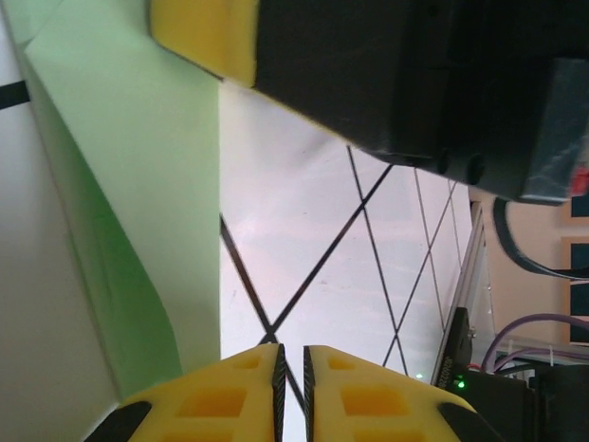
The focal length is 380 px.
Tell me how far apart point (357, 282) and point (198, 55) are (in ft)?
0.488

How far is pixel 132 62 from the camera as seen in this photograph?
9.6cm

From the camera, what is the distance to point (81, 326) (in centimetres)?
8.4

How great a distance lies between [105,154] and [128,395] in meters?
0.061

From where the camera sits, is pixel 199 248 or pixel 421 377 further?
pixel 421 377

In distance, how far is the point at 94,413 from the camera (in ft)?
0.282

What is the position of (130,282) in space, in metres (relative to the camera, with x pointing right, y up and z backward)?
(-0.042, -0.016, -0.094)

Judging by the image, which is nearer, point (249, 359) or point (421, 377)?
point (249, 359)

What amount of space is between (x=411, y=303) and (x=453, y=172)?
0.214m

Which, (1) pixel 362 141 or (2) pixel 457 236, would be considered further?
(2) pixel 457 236

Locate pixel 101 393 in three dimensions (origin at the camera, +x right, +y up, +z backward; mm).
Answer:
(-46, -41, -88)

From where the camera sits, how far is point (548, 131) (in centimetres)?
6.2

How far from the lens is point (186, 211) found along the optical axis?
0.360ft

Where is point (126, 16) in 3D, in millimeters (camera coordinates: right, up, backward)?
(-43, 52, -95)

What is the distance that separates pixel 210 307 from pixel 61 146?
0.201ft

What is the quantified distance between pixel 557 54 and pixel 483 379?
1.134 feet

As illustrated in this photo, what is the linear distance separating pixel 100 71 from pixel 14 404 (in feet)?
0.245

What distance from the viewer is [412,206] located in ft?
0.940

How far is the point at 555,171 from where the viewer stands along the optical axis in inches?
2.51

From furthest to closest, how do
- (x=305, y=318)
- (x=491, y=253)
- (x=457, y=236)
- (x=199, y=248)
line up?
(x=491, y=253) → (x=457, y=236) → (x=305, y=318) → (x=199, y=248)

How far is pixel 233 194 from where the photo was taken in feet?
0.414

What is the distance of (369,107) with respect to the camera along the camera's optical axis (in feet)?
0.269

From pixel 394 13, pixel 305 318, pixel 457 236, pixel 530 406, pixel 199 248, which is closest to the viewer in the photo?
pixel 394 13
